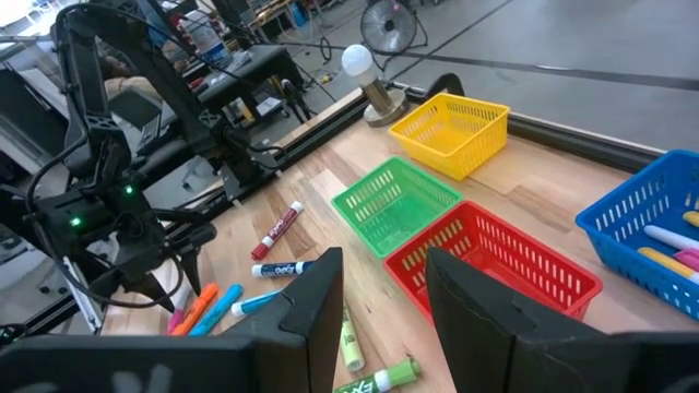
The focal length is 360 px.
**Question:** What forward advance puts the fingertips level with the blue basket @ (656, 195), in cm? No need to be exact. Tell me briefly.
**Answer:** 19 cm forward.

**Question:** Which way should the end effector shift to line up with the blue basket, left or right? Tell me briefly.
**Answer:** From what I can see, right.

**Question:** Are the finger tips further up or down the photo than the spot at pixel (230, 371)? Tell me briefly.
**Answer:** The finger tips are further up in the photo.

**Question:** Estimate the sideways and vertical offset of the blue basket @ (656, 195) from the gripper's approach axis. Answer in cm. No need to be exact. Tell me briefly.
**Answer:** It's 26 cm right and 5 cm down.

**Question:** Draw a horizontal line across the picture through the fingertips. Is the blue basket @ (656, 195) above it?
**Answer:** Yes.

